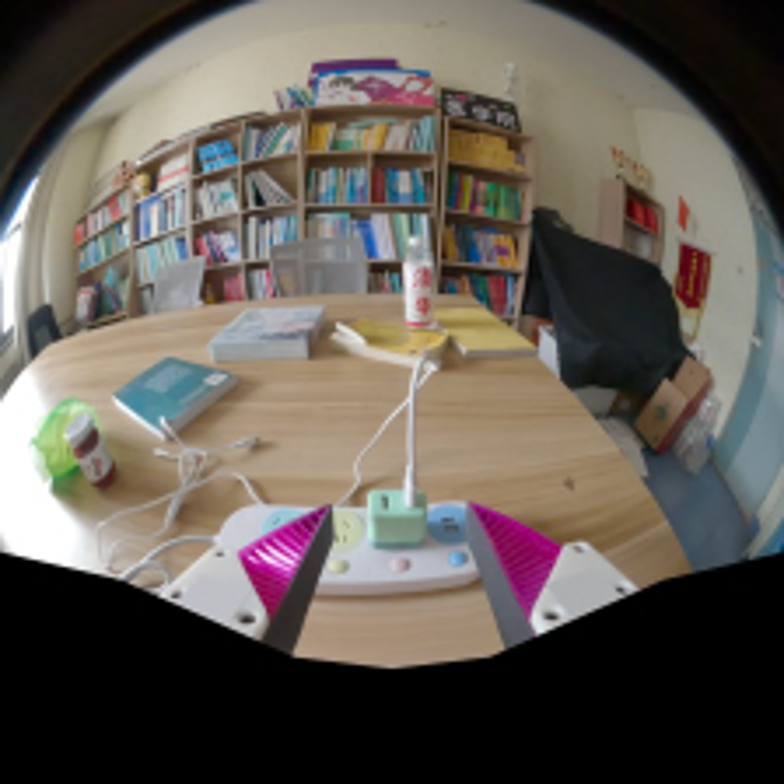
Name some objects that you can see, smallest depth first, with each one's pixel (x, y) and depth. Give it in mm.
- green charger: [390, 519]; 198 mm
- white power strip: [442, 558]; 207 mm
- white cable: [190, 460]; 307 mm
- teal book: [176, 393]; 405 mm
- gray book: [292, 330]; 561 mm
- yellow book: [365, 337]; 582 mm
- plastic water bottle: [418, 267]; 584 mm
- yellow book: [474, 330]; 658 mm
- gray chair: [309, 267]; 1350 mm
- wooden bookshelf: [477, 148]; 1406 mm
- gray chair: [180, 285]; 1558 mm
- cardboard box: [596, 397]; 1594 mm

